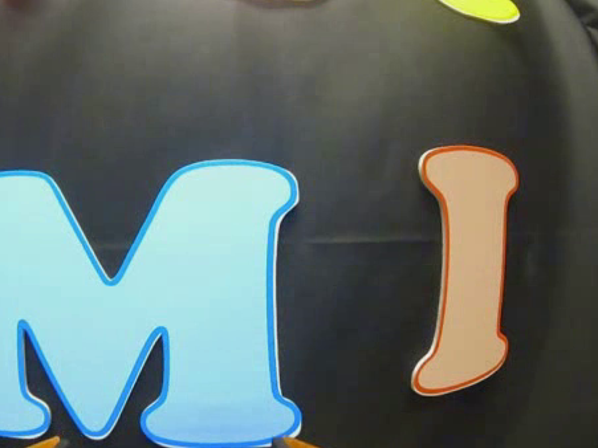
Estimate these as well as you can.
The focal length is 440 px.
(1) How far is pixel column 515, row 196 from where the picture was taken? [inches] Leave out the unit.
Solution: 19.2
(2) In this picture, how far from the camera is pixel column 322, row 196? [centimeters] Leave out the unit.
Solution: 41.2
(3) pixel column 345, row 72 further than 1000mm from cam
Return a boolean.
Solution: false
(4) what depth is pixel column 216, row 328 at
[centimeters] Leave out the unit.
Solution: 35.6
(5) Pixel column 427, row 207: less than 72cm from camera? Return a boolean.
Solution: true
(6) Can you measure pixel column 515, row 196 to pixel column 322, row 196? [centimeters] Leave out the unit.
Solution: 26.6
